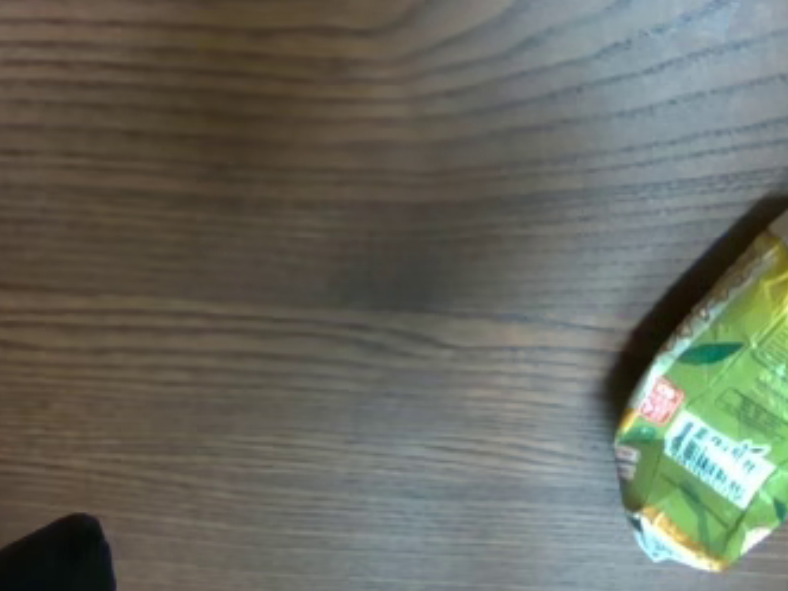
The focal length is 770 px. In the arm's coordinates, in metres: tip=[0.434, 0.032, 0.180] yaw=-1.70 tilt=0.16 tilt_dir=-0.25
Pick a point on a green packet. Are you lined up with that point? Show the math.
Green packet: pixel (772, 369)
Going straight down, the gripper lands at: (493, 225)
Error right in the image ≈ 0.089 m
Error up in the image ≈ -0.037 m
Image right, in the arm's axes = (cos(yaw), sin(yaw)) = (cos(-1.70), sin(-1.70)) = (-0.129, -0.992)
Image up, in the arm's axes = (-sin(yaw), cos(yaw)) = (0.992, -0.129)
Move = error right × image right + error up × image up = 0.089 × (-0.129, -0.992) + (-0.037) × (0.992, -0.129) = (-0.048, -0.084) m
Goal = tip + move = (0.434, 0.032) + (-0.048, -0.084) = (0.386, -0.052) m
Length of the move = √((-0.048)² + (-0.084)²) = 0.097 m
Lined up (within 0.02 m)? 0.097 ≥ 0.02, so no
